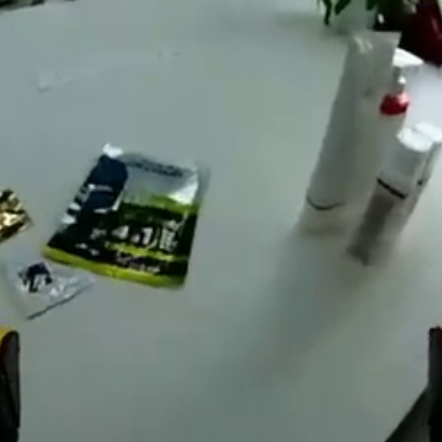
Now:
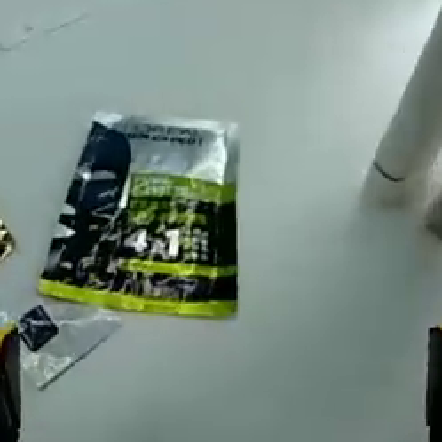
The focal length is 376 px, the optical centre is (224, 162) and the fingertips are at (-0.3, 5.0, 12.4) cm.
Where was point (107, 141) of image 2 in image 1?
[110, 166]
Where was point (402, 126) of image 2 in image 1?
[326, 167]
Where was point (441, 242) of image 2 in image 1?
[362, 264]
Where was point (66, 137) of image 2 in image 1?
[78, 160]
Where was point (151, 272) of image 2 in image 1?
[128, 253]
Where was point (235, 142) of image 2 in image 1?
[206, 178]
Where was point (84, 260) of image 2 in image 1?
[80, 239]
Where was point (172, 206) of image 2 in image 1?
[151, 213]
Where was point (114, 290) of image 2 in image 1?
[98, 261]
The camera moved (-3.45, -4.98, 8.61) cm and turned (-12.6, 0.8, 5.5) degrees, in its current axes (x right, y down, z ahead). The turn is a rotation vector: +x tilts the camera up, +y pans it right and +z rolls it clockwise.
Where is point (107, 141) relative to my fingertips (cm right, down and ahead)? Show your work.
In image 1: (110, 166)
Lens distortion: small
Corrected for the turn = (110, 166) rotated by (12.6, -0.8, -5.5) degrees = (99, 94)
Disparity in y = 94 - 141 = -47 px
Pixels from centre = 94 - 162 = -68 px
Depth = (focal length * move down - pixels from centre * move ahead) / disparity = (376 * (-4.98) - (-68) * 8.61) / (-47) = (-1872.48 - (-585.48)) / (-47) = -1287 / (-47) = 27.4 cm
Right of the camera ~ -8.9 cm
Down from the camera ~ -1.6 cm
From the fingertips = (right, down, depth) - fingertips = (-8.9, -1.6, 27.4) - (-0.3, 5.0, 12.4) = (-8.6, -6.6, 15.0) cm
Between the fingers? no
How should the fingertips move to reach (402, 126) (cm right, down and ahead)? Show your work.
In image 1: (326, 167)
Lens distortion: too large to triangulate
Depth ~ 20.9 cm
Right of the camera ~ 10.7 cm
Down from the camera ~ -2.1 cm
From the fingertips = (right, down, depth) - fingertips = (10.7, -2.1, 20.9) - (-0.3, 5.0, 12.4) = (11.0, -7.1, 8.5) cm
Between the fingers? no
